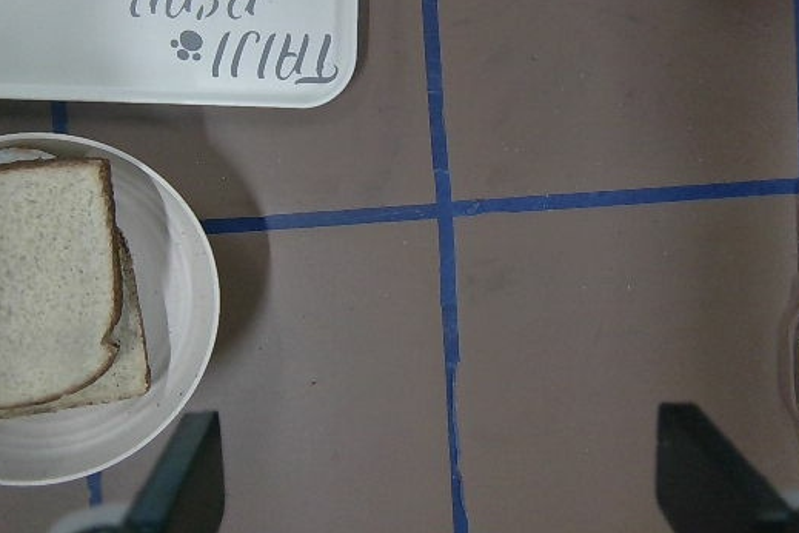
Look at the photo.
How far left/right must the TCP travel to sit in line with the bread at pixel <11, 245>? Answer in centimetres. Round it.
23 centimetres left
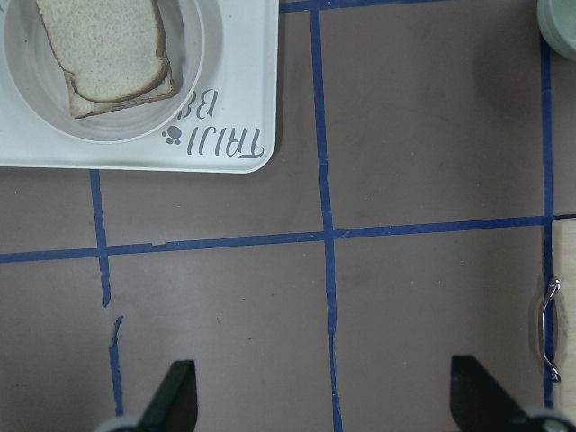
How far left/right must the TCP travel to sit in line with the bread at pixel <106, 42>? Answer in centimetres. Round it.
19 centimetres left
